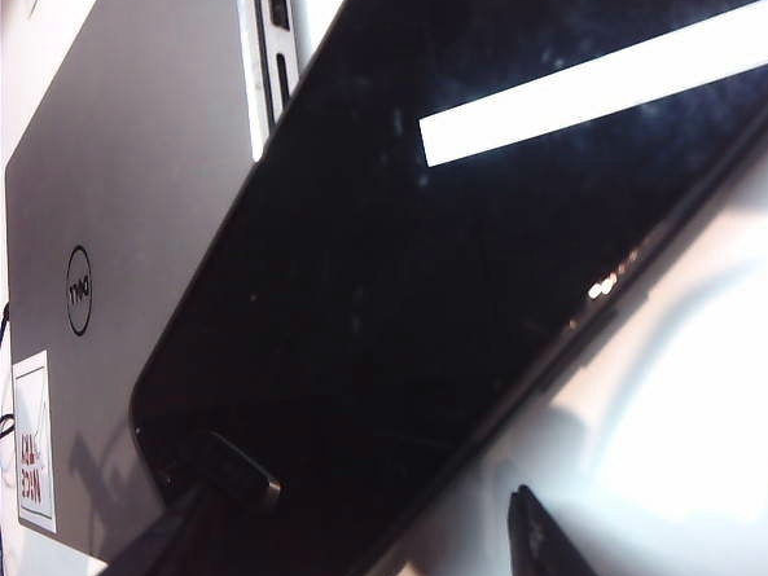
Q: Suppose you skip the silver laptop except when it is farther from the camera than the black phone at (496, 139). Do you skip the silver laptop?
A: no
Q: Swiping on a touchscreen showing this image from the silver laptop straight over to the black phone, would the swipe go left or right?
A: right
Q: In a frame centered on the black phone with image x pointing right, is the x coordinate of the silver laptop negative or positive?
A: negative
Q: Assuming identical actual sizes, which would cover fewer pixels: the silver laptop or the black phone?
A: the silver laptop
